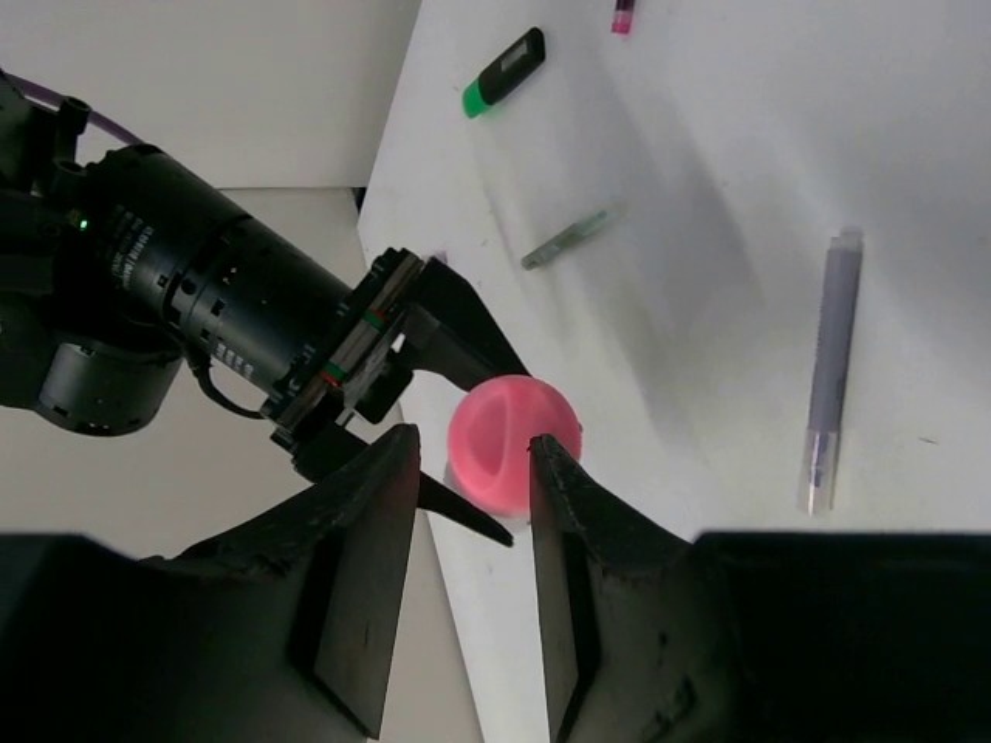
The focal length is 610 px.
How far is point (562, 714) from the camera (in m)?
0.08
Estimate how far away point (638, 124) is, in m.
0.34
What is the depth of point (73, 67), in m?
0.61
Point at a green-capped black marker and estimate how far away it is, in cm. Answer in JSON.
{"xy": [504, 75], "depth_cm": 44.8}
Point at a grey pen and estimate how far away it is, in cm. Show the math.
Pixel: (827, 372)
Edges: (814, 515), (847, 229)
Size in the image = √((847 - 814)² + (515 - 229)²) = 288 px
Actual size ≈ 12.4 cm
Distance = focal length × actual size / size in the image = 610 × 12.4 / 288 = 26.3 cm
